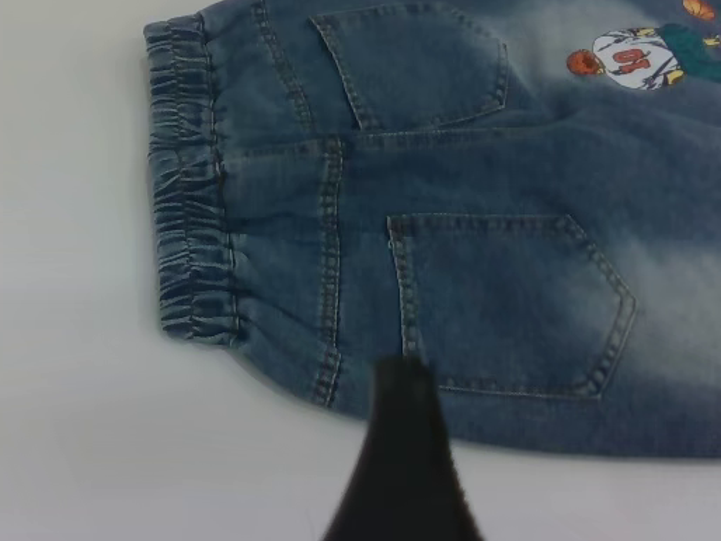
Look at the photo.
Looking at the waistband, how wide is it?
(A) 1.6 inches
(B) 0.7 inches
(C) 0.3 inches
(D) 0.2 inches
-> A
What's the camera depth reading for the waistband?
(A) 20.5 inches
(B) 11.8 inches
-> A
